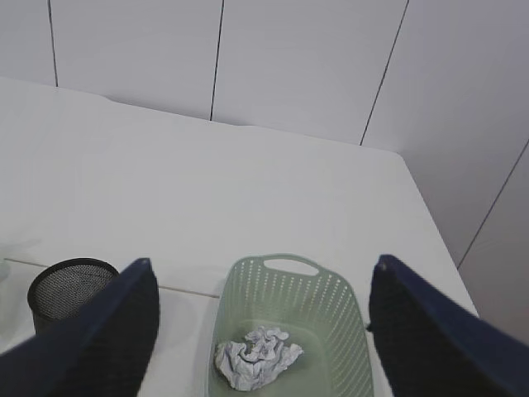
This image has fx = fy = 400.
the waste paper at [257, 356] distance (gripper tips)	35 cm.
